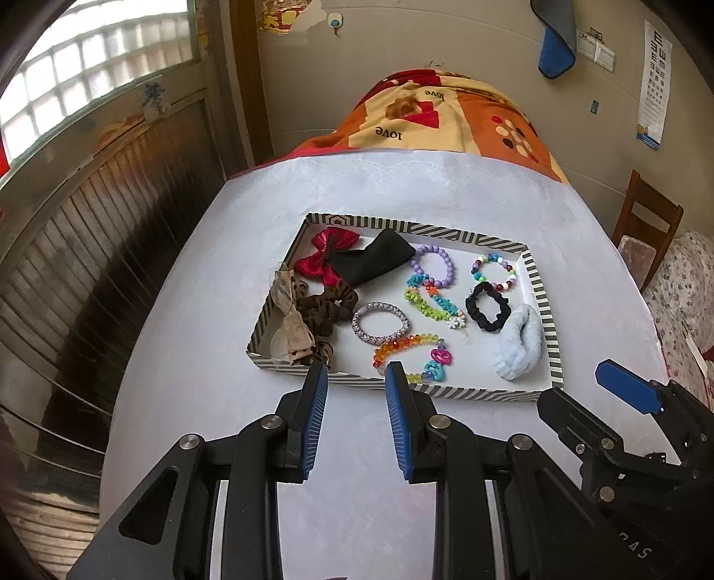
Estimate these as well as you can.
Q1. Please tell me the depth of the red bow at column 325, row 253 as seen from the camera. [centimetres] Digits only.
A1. 34.3

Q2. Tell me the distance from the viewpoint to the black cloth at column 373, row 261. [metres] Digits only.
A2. 0.318

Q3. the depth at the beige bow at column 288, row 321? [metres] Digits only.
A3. 0.263

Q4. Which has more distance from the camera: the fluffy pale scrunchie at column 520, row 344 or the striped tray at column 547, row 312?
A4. striped tray

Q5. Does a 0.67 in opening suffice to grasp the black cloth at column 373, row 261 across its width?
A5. no

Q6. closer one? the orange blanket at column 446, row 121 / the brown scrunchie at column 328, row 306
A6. brown scrunchie

